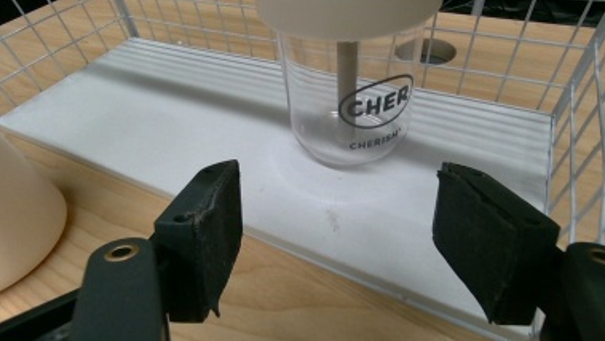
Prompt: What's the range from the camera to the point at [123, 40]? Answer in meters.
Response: Its depth is about 0.404 m.

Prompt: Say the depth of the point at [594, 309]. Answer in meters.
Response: It's about 0.053 m away.

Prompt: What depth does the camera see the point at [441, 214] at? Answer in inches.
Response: Close to 3.8 in.

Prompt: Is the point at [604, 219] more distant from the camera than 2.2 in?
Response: Yes

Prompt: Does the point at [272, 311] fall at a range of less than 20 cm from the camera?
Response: Yes

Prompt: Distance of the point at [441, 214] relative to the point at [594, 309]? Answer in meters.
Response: Around 0.046 m.

